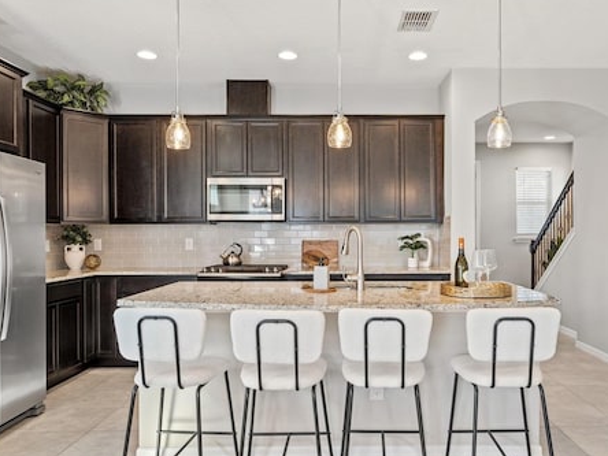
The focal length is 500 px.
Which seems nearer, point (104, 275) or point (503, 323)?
point (503, 323)

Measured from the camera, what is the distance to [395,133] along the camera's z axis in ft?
17.2

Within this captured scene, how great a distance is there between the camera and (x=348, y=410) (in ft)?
7.87

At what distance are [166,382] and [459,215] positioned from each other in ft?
10.6

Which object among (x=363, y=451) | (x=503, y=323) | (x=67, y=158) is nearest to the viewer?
(x=503, y=323)

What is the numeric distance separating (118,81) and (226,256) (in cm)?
220

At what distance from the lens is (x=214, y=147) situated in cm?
539

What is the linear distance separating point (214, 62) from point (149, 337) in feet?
10.4

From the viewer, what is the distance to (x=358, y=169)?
5.27m

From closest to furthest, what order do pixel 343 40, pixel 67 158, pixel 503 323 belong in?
pixel 503 323 < pixel 343 40 < pixel 67 158

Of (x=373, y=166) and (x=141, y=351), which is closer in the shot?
(x=141, y=351)

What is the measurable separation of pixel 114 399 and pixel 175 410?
1.44 meters

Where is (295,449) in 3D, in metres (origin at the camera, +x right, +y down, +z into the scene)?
(-0.05, 1.25, 2.82)

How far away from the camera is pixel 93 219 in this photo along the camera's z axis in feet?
17.4

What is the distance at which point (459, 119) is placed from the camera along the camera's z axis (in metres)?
4.74

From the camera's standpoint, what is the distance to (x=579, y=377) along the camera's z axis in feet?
14.1

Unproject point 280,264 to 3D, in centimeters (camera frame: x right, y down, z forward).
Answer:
(-25, 40, 546)

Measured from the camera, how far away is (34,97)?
4683 millimetres

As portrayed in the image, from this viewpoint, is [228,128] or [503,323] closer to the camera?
[503,323]

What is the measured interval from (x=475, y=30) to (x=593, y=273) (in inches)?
118

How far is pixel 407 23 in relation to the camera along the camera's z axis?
12.3 ft

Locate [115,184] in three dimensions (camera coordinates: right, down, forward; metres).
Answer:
(-1.95, -0.45, 5.48)

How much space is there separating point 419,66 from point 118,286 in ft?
11.9
